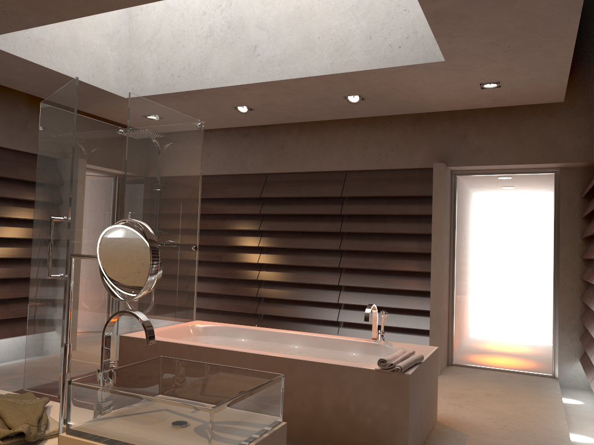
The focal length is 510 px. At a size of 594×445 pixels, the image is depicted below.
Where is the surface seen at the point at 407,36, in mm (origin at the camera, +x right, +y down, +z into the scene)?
(807, -1362, 3758)

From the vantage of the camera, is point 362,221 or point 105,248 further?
point 362,221

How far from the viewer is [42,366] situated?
3529 millimetres

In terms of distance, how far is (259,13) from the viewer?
430cm

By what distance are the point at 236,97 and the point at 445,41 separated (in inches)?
80.7

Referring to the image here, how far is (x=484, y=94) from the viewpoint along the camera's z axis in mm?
4372

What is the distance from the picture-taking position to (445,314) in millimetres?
5096

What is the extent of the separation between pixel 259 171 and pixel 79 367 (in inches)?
112

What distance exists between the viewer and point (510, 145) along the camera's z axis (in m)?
4.88

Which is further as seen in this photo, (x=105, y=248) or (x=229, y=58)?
(x=229, y=58)

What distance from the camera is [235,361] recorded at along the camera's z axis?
10.3ft

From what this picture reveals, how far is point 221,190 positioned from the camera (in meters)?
6.18

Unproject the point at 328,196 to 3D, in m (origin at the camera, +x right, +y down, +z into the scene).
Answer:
(0.34, -0.28, 5.56)

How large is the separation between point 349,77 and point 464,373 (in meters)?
2.98

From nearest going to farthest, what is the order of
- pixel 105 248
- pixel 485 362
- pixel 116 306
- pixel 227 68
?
pixel 105 248 → pixel 227 68 → pixel 116 306 → pixel 485 362

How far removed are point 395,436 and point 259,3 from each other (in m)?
3.47

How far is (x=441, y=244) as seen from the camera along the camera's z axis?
486 centimetres

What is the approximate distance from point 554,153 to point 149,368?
174 inches

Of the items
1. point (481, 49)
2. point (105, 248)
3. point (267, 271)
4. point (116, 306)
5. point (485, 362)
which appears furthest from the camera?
point (267, 271)

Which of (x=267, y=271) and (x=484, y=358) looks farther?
(x=267, y=271)

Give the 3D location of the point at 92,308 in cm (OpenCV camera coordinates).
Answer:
(-178, 75, 448)

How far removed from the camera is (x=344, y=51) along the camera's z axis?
13.0ft

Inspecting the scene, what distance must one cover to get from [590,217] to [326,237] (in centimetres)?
256
